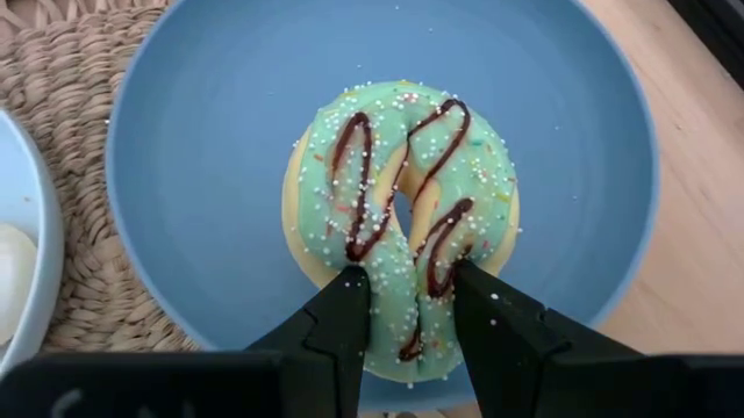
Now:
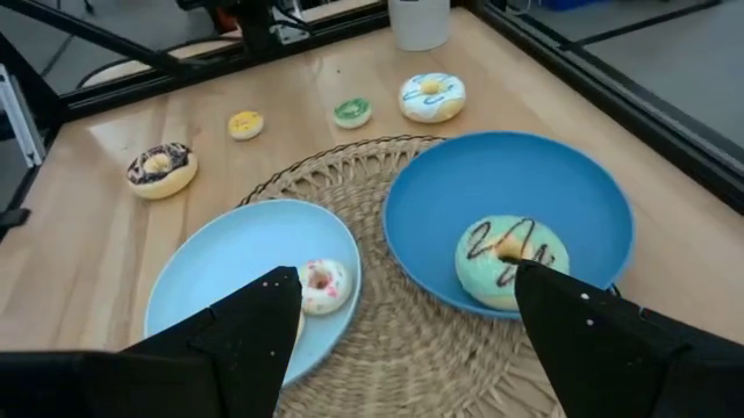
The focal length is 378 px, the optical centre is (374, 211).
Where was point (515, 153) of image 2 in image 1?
out of view
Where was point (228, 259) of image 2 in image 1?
out of view
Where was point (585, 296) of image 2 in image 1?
on the gripper
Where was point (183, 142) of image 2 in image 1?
out of view
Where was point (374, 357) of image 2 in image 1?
out of view
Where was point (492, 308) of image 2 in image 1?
hidden
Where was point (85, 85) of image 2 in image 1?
out of view
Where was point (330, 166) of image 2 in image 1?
out of view
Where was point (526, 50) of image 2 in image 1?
out of view
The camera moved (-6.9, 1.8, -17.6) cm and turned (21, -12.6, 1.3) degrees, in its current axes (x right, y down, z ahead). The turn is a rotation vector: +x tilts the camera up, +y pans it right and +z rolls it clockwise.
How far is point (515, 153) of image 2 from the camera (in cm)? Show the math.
Same point in image 1: out of view, so can't triangulate
Estimated depth ≈ 36.7 cm
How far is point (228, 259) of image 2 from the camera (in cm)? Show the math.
Same point in image 1: out of view, so can't triangulate
Estimated depth ≈ 35.6 cm
